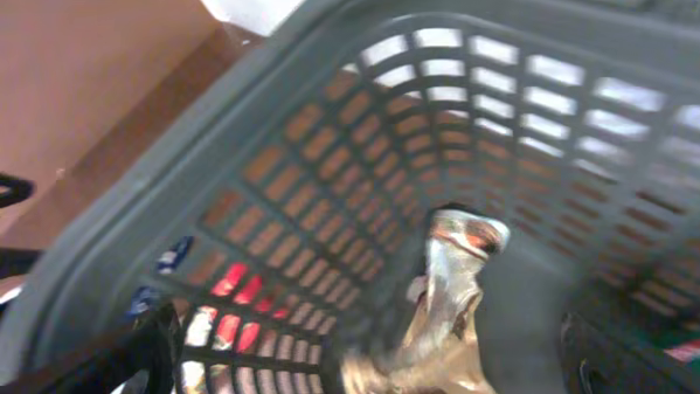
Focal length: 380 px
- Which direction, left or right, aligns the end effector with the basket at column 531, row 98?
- Right
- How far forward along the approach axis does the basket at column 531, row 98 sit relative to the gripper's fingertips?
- Roughly 14.5 centimetres
